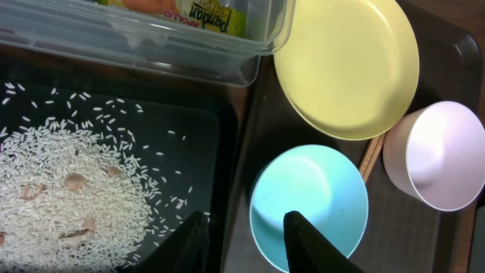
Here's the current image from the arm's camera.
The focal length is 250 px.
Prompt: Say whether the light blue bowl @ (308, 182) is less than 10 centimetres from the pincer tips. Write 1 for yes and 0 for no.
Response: 0

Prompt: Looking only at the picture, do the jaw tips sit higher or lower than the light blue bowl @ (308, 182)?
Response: lower

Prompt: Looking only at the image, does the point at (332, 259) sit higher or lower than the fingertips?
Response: lower

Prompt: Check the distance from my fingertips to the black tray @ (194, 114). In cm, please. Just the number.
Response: 17.0

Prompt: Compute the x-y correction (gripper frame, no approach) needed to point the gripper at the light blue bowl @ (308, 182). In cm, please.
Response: right by 7.2; down by 9.3

